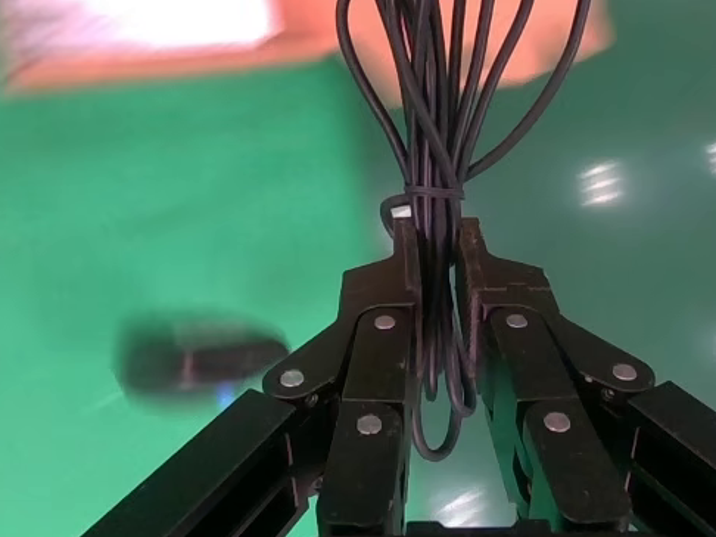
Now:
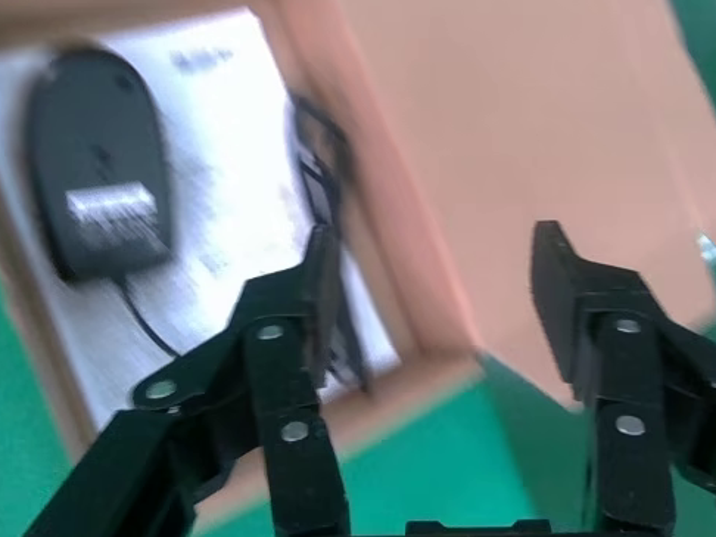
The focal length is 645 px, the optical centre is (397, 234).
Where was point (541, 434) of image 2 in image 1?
[385, 157]
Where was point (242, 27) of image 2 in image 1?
out of view
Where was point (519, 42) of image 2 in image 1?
out of view
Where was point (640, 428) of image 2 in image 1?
on the gripper
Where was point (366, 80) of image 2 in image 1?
out of view
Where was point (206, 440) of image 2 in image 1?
on the gripper
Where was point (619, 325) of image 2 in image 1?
on the gripper
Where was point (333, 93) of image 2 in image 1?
out of view
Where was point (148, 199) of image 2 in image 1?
out of view
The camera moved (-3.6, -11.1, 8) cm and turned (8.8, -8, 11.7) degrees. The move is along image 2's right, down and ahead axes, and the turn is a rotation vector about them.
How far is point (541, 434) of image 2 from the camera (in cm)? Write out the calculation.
Same point in image 1: (385, 157)
Lens distortion: small
Corrected for the turn = (385, 157) rotated by (-8.8, 8, -11.7) degrees = (469, 251)
Shift in y = 251 - 434 = -183 px
Pixels from centre = 251 - 234 = 17 px
Depth = (focal length · move down - pixels from centre · move ahead) / shift = (645 · (-11.1) - 17 · 8) / (-183) = (-7159.5 - 136) / (-183) = -7295.5 / (-183) = 39.9 cm
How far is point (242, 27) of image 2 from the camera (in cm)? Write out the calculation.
Same point in image 1: out of view, so can't triangulate
Estimated depth ≈ 35.4 cm
